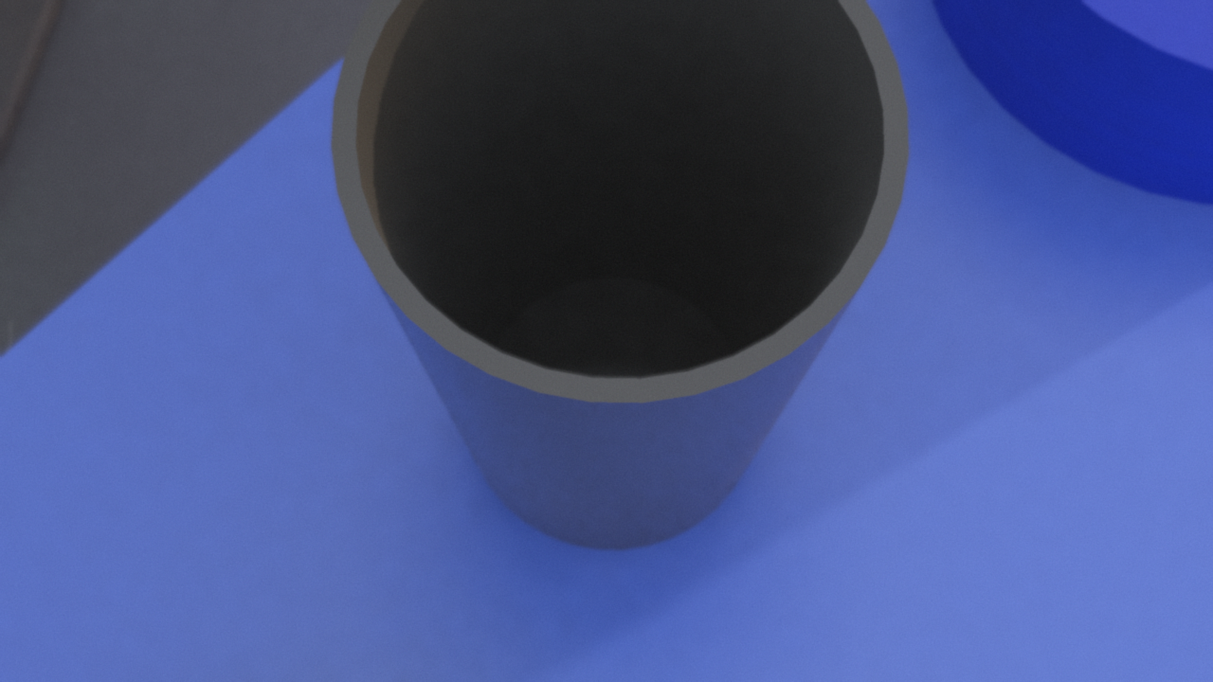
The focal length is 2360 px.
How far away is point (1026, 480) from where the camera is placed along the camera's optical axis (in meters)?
0.387

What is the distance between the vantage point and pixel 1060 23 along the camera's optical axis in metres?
0.372

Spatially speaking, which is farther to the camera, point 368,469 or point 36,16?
point 36,16

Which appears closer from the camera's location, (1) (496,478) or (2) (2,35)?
(1) (496,478)

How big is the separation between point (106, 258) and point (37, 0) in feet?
0.281

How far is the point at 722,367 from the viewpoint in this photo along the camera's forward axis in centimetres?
27.4

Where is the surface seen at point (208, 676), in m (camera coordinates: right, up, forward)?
(-0.063, -0.053, 0.376)

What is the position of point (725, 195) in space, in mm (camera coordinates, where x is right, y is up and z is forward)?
(18, 22, 354)

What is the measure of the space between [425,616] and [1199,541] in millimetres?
126

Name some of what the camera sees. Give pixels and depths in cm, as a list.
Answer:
- cup (618,229): 37.8 cm

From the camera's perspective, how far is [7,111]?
28.26 inches

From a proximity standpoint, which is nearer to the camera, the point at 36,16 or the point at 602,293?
the point at 602,293

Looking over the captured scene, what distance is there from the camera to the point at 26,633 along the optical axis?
0.378m

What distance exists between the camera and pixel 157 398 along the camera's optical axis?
39.1 centimetres

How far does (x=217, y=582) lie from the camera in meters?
0.381

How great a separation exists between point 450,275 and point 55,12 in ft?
1.384

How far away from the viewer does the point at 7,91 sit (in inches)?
28.30

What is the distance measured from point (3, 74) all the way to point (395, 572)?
15.33 inches
